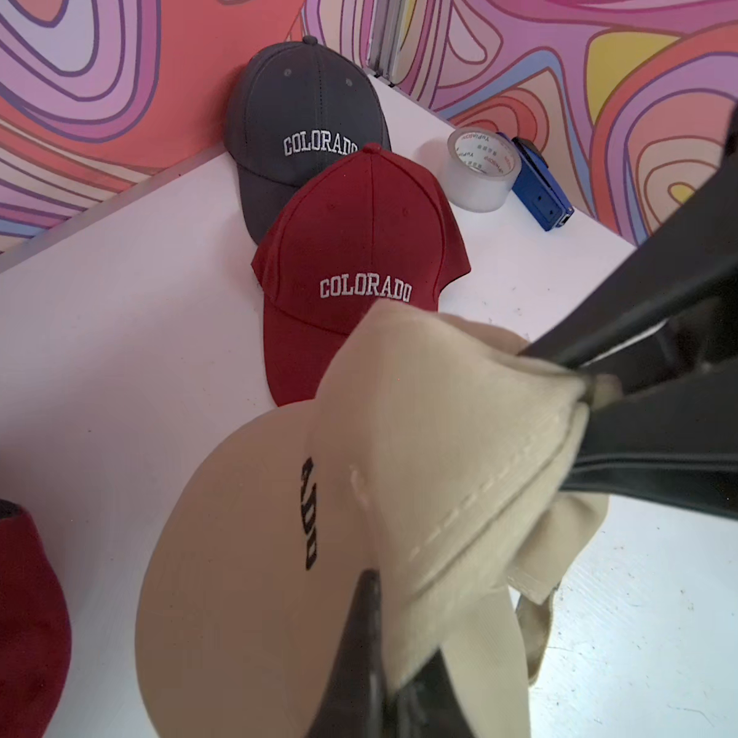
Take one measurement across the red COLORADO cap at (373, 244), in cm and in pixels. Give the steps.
True size ≈ 20.5 cm
Opposite edges: (264, 322), (444, 194)
Apparent size = √((444 − 264)² + (322 − 194)²) = 221 px
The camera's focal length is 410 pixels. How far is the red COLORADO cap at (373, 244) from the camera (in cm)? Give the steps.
Depth = focal length × true size / apparent size = 410 × 20.5 / 221 = 38.0 cm
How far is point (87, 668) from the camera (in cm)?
25.0
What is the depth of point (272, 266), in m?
0.38
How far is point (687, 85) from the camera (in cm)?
48.8
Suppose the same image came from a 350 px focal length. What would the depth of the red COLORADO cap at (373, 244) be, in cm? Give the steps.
Depth = focal length × true size / apparent size = 350 × 20.5 / 221 = 32.5 cm
